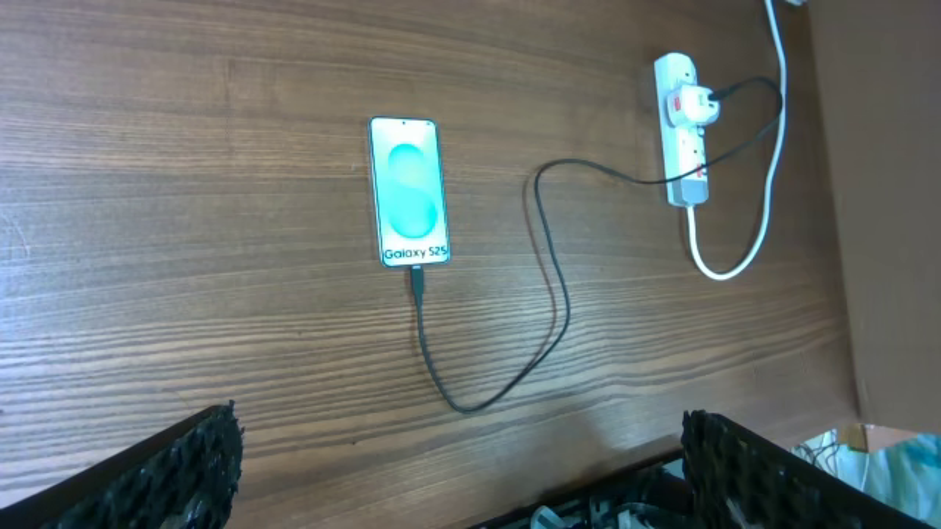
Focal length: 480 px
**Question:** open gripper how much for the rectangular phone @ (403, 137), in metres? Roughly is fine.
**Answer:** Something like 0.07 metres.

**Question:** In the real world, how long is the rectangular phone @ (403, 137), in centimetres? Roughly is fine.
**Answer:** About 14 centimetres, I think.

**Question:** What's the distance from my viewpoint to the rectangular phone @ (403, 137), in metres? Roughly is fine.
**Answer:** Somewhere near 0.47 metres.

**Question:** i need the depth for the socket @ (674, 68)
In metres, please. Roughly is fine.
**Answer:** Depth: 0.64 metres.

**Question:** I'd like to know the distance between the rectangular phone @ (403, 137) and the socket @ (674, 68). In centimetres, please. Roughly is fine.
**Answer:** It's about 40 centimetres.

